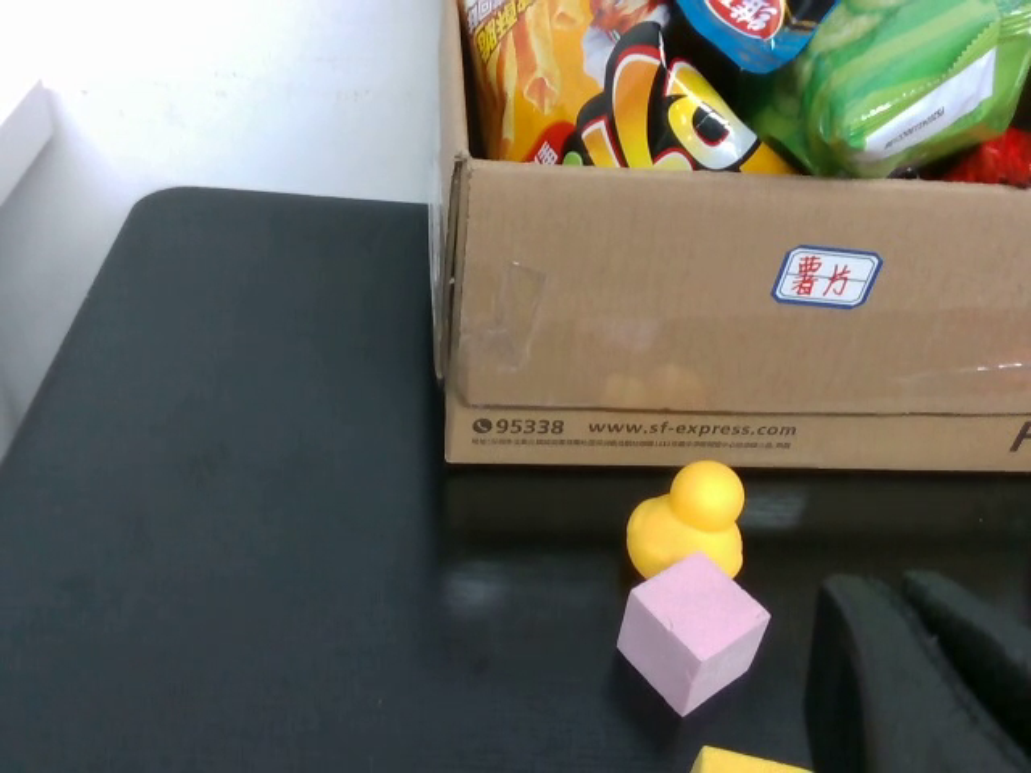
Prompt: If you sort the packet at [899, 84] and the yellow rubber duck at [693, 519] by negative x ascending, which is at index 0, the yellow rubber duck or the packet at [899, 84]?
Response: the packet

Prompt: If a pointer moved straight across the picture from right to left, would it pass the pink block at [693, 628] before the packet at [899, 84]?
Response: no

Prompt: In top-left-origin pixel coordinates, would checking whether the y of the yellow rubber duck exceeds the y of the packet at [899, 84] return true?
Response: yes

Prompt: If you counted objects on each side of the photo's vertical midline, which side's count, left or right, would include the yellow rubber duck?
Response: right

